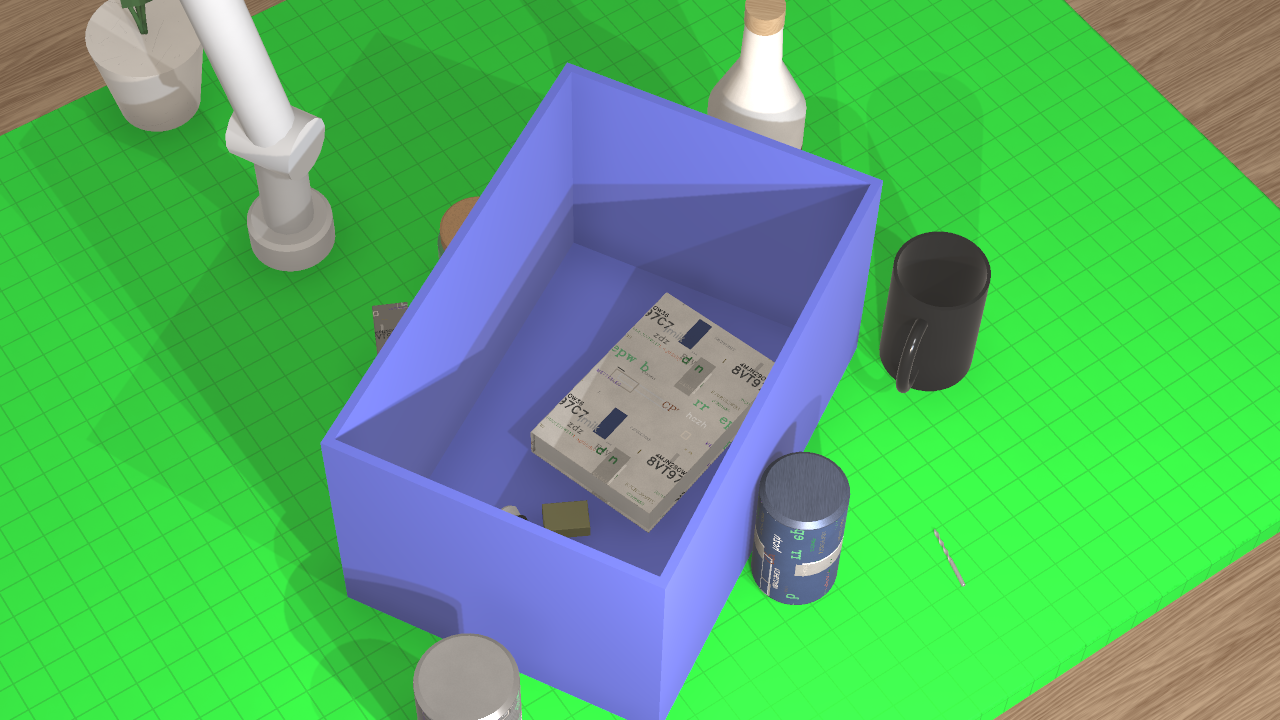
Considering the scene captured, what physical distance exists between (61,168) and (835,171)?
27.21 inches

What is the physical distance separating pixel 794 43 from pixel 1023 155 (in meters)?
0.23

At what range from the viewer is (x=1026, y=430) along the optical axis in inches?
76.60

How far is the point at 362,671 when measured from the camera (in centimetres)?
181.8

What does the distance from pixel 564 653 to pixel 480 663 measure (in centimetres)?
8.1

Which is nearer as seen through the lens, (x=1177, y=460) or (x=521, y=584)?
(x=521, y=584)

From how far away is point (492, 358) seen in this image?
194.7cm

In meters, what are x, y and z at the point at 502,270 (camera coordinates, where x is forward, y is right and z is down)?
(1.885, -0.106, -0.069)

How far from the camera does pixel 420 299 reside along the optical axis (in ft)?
5.71

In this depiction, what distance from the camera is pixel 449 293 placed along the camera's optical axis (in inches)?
70.32

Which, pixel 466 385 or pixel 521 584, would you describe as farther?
pixel 466 385

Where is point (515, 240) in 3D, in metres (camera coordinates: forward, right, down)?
(1.887, -0.096, -0.092)

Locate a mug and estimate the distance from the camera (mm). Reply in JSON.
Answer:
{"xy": [930, 332], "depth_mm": 1897}

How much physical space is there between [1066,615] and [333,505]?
56.0cm

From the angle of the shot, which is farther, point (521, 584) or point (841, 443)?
point (841, 443)

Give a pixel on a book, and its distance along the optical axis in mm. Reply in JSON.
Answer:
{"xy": [653, 412], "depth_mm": 1911}

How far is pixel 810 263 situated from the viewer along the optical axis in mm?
1913

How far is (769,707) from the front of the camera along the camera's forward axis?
71.14 inches

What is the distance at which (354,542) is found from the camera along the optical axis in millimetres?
1771
